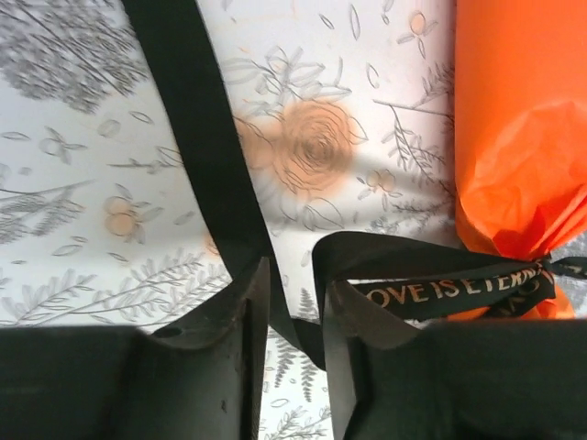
how far behind point (118, 174), depth-wise, is point (445, 202)? Tell me briefly. Answer: Around 7cm, I think.
In this image, which is closer: point (351, 213) or point (102, 123)? Tell me briefly. Answer: Point (102, 123) is the nearer one.
What's the spatial distance between point (445, 202) and point (534, 129)? Tell me briefly. Answer: About 6cm apart.
In three-dimensional space, how far apart are point (60, 278) and point (102, 123)? Tell me briefly. Answer: 6cm or so.
How far away does point (477, 313) sit from the point where this was shot? Tell me briefly. Answer: Point (477, 313) sits about 17cm away.
Answer this for the image: point (60, 278) closer to the camera than point (534, 129)? Yes or no? Answer: yes
Say how far point (477, 313) is from point (118, 174). Tell me briefly. Answer: Estimated: 17cm.
